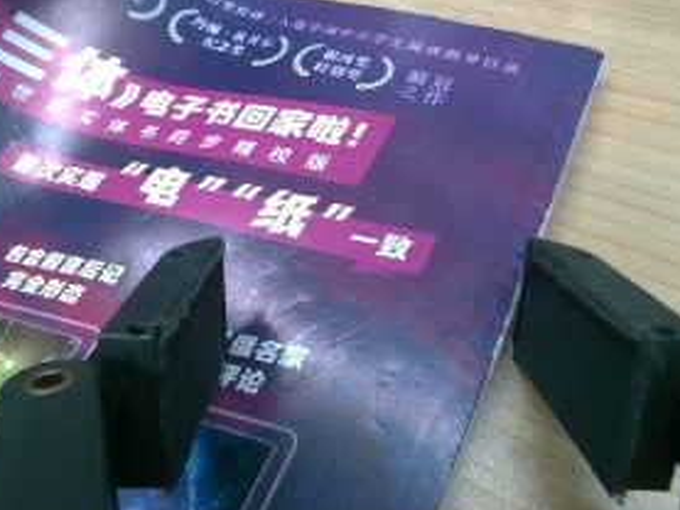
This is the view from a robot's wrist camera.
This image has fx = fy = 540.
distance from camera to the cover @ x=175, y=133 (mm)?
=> 130 mm
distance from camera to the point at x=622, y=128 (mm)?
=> 134 mm
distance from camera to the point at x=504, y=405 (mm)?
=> 98 mm
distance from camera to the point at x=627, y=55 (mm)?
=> 146 mm
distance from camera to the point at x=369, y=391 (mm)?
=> 87 mm
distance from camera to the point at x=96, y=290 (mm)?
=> 101 mm
